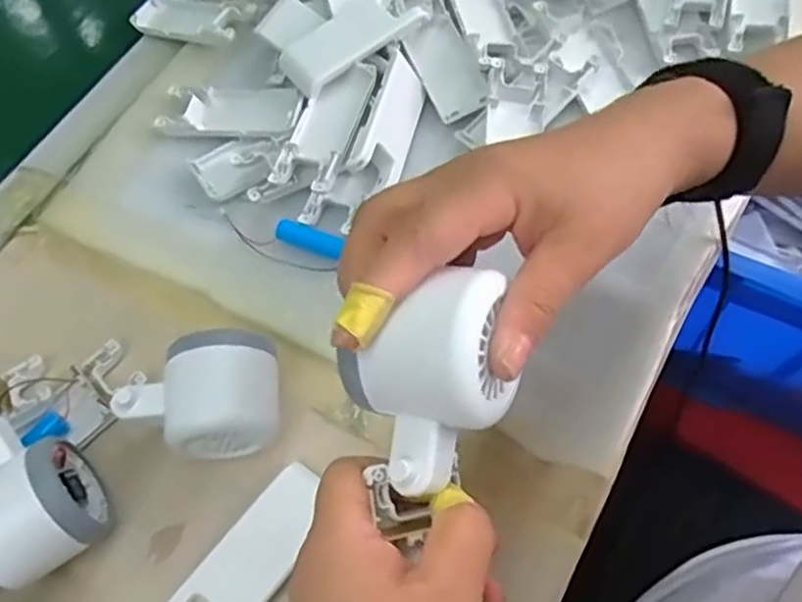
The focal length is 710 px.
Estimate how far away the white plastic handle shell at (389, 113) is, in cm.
47.7
